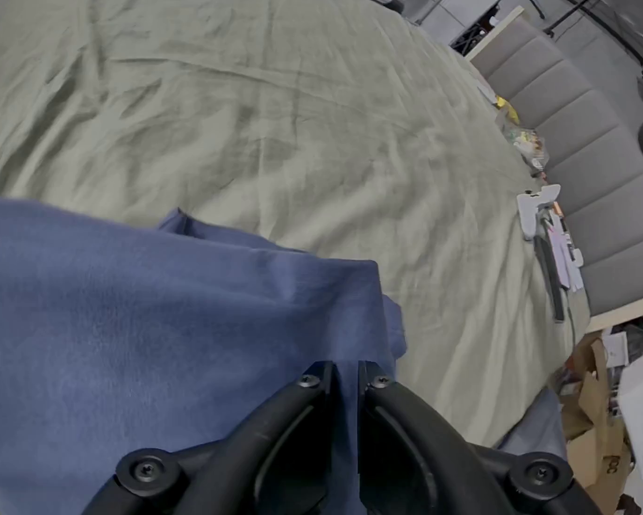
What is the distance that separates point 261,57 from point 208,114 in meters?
0.116

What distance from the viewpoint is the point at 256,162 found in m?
0.179

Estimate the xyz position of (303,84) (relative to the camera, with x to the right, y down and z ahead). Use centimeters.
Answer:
(-2.2, -17.7, 23.6)

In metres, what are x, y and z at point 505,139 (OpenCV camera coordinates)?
(0.466, -0.303, 0.525)

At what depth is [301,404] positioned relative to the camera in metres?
0.078

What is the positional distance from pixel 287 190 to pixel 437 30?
3.306 metres

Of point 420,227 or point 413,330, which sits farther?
point 420,227

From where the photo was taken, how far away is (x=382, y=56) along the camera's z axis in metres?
0.369

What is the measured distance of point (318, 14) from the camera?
34.6cm

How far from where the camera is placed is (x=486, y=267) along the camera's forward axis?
26.9 cm

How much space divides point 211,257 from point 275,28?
33.2 centimetres

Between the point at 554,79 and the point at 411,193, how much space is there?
903 mm

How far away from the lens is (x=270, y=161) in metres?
0.185

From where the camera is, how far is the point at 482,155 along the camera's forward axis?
1.303 feet

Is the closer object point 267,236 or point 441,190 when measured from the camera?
point 267,236

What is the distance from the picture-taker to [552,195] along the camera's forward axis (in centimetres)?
50.3

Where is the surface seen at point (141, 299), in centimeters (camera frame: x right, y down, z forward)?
(-8.3, 2.0, 10.5)

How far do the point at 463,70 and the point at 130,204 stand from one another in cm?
97.2

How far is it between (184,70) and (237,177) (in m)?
0.127

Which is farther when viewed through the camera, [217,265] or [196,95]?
[196,95]

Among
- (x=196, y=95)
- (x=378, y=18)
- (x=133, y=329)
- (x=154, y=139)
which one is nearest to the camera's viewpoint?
(x=133, y=329)

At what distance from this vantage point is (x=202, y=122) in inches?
6.63

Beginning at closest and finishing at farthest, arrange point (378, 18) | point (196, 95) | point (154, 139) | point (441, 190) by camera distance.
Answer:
point (154, 139), point (196, 95), point (441, 190), point (378, 18)
